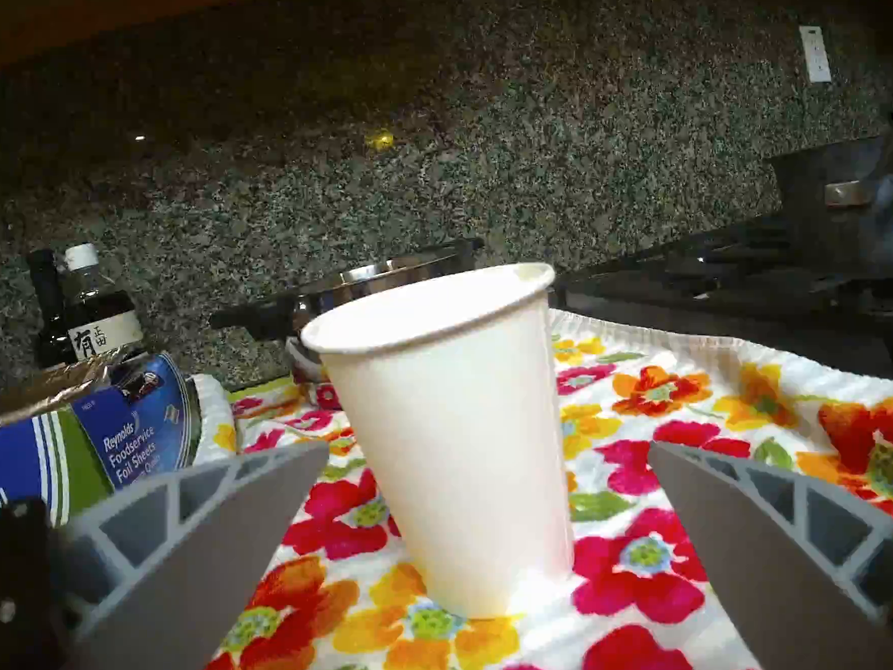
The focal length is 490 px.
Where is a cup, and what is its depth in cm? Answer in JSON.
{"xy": [439, 367], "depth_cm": 12.9}
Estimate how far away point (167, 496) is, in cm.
7.8
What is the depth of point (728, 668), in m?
0.118
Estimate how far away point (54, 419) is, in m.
0.217
